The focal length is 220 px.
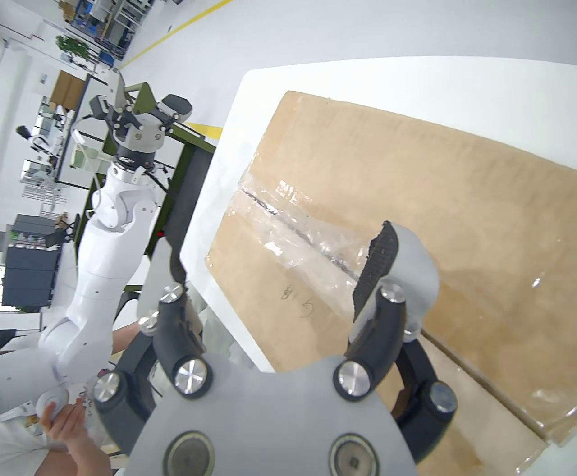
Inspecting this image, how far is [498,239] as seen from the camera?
0.112 meters

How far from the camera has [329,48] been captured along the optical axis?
3.977 ft

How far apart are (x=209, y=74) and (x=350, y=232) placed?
2559 mm

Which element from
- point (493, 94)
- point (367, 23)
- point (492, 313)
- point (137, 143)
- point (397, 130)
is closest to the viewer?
point (492, 313)

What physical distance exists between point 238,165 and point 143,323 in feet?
1.669

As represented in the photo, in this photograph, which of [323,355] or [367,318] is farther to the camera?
[323,355]

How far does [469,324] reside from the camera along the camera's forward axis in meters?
0.116

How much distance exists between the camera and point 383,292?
0.075 meters

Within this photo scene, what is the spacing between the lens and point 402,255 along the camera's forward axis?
0.080m

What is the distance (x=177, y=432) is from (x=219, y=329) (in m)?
0.675

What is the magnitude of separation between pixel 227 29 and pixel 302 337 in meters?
2.791

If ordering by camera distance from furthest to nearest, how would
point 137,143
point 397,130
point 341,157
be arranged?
point 137,143, point 341,157, point 397,130

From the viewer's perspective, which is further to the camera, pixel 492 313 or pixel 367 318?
pixel 492 313

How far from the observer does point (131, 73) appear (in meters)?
3.670

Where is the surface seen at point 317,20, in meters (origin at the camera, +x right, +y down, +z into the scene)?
(0.242, -1.342, 1.298)

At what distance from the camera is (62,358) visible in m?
0.342

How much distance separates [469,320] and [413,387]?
0.267ft

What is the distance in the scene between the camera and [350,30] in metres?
1.136

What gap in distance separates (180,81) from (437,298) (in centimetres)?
324.5

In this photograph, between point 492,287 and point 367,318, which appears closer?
point 367,318

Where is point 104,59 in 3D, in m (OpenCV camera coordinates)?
(-3.655, -3.520, 4.102)

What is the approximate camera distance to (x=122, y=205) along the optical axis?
38.4 cm

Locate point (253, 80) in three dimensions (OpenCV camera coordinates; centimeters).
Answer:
(-7.3, -39.2, 55.6)
